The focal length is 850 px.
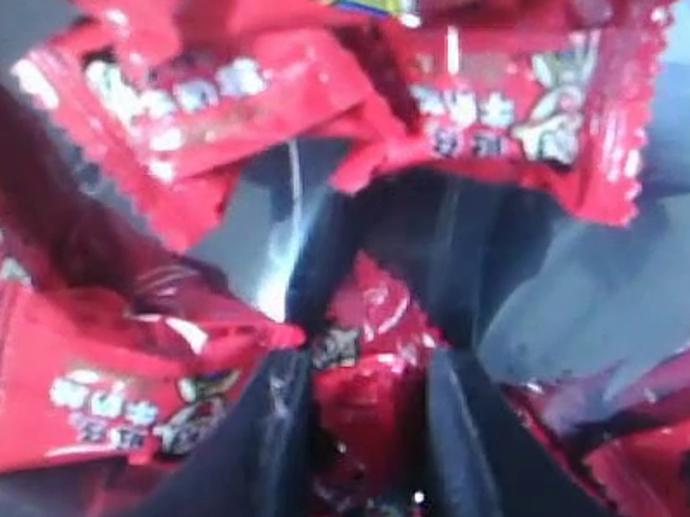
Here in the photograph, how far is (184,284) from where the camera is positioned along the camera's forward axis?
0.414ft

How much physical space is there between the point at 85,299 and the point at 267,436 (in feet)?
0.136

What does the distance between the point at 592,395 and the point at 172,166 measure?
0.073 meters

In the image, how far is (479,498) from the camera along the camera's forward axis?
8.1 centimetres

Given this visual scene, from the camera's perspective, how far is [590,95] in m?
0.095

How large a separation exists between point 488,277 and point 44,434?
6.5 cm

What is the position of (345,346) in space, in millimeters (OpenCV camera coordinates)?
(0, 12, 115)

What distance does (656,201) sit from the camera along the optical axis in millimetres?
116

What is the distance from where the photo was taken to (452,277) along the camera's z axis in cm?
12.5

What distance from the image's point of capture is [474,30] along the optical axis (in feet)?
0.302

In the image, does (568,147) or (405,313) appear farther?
(405,313)

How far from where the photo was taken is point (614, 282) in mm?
122

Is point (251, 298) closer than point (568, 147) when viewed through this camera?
No

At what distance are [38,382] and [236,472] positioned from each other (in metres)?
0.044

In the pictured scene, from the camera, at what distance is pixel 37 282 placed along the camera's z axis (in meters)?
0.116

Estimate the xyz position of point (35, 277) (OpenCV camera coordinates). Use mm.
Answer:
(-41, 2, 116)

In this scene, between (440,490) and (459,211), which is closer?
(440,490)

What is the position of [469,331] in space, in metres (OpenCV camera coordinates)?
(0.019, 0.011, 0.128)

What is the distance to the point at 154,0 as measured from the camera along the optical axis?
0.083 meters

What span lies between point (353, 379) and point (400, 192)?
0.028 m

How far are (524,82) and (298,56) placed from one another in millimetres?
26
